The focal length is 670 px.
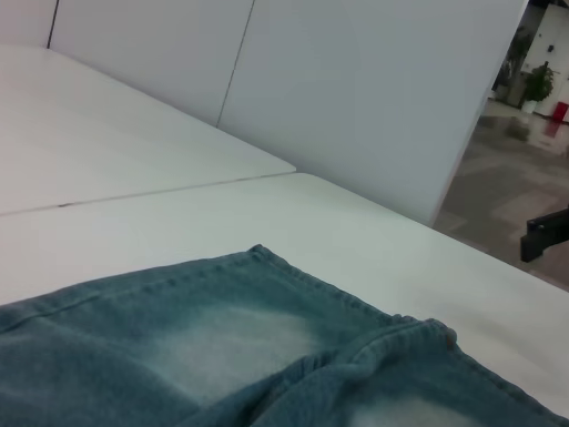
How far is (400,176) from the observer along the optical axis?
39.25 inches

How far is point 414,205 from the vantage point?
0.994 m

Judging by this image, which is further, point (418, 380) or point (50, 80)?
point (50, 80)

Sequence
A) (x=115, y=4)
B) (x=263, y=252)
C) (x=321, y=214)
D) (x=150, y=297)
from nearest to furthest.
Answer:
(x=150, y=297) < (x=263, y=252) < (x=321, y=214) < (x=115, y=4)

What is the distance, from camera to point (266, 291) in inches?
23.31

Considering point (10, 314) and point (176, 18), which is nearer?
point (10, 314)

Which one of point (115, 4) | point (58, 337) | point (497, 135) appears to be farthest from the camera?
point (497, 135)

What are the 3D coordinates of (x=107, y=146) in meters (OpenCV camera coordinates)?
(-0.222, -0.083, 0.839)

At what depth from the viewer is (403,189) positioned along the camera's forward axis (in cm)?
99.8

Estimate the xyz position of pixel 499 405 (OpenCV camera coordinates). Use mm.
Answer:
(162, 145, 525)

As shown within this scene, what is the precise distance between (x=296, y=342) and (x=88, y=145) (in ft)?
1.399

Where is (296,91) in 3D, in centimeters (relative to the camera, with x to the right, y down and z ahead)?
(1.9, -19.3, 106.2)

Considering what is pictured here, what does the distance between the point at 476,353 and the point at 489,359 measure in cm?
1.2

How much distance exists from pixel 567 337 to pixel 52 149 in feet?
1.950

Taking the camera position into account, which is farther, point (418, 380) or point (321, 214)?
point (321, 214)

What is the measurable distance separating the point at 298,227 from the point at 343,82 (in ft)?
1.078

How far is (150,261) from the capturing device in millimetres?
580

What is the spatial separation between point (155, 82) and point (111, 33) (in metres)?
0.132

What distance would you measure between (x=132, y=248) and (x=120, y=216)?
2.70 inches

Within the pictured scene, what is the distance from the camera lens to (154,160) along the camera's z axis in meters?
0.852

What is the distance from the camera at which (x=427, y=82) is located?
96.0 centimetres

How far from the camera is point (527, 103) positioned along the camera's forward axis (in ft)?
17.692

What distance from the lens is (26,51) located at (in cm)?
120.4
